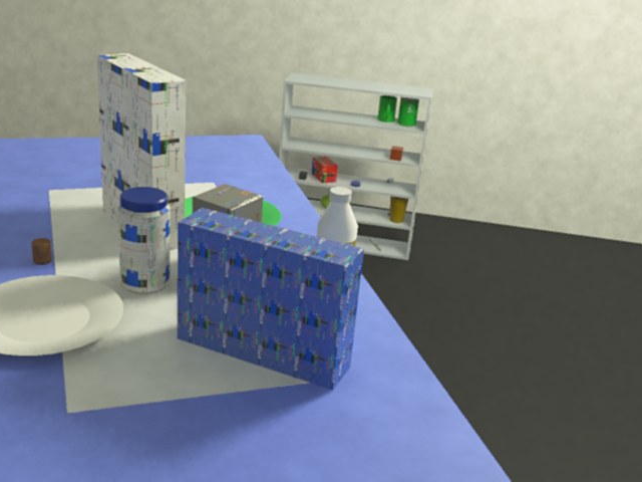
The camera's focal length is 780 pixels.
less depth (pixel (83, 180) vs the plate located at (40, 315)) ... the plate located at (40, 315)
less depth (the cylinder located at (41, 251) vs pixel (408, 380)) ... pixel (408, 380)
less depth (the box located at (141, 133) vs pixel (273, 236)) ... pixel (273, 236)
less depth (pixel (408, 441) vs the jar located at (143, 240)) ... pixel (408, 441)
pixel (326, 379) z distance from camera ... 0.956 metres
